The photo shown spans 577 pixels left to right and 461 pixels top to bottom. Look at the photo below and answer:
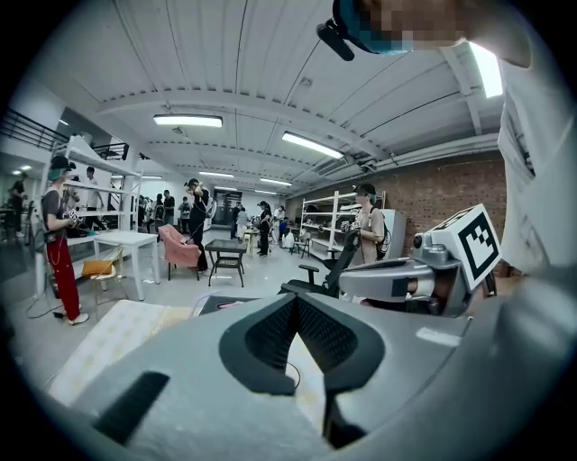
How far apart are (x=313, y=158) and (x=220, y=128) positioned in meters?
2.491

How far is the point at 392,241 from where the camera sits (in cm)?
202.3

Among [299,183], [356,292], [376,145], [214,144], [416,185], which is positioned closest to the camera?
[356,292]

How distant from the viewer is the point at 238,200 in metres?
5.543

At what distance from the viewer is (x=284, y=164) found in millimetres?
3799

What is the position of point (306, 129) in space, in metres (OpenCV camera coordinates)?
(0.252, -1.929, 2.277)

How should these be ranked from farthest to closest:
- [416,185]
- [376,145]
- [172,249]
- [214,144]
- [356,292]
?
1. [214,144]
2. [376,145]
3. [416,185]
4. [172,249]
5. [356,292]

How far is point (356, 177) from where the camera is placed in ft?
11.557

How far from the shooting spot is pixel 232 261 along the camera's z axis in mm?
2209

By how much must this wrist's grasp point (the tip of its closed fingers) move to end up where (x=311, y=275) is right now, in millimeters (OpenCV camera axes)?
(214, 506, 1467)

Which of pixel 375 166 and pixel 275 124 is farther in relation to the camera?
pixel 375 166

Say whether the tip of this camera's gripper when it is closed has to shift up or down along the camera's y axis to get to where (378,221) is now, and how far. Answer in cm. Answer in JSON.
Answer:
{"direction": "up", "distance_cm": 14.6}

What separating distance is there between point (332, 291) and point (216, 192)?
5.860 meters

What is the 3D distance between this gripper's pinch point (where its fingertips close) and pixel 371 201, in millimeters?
1705

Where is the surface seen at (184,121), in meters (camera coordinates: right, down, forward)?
(-1.686, -1.689, 1.450)

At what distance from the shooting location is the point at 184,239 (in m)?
2.082

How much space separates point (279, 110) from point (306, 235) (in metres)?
3.638

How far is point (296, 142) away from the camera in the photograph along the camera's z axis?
7.154 feet

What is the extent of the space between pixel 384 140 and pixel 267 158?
2.954 m

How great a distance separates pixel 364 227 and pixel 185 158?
559.2cm

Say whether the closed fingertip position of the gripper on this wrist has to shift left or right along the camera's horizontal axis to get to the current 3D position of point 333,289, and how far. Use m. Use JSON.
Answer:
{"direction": "right", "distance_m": 0.339}

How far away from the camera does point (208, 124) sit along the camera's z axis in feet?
5.366

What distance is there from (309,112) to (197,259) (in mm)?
3076

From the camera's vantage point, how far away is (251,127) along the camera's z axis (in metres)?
2.350

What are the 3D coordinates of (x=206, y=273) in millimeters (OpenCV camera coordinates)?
(-1616, 820, 2231)

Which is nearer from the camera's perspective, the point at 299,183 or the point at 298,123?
the point at 298,123
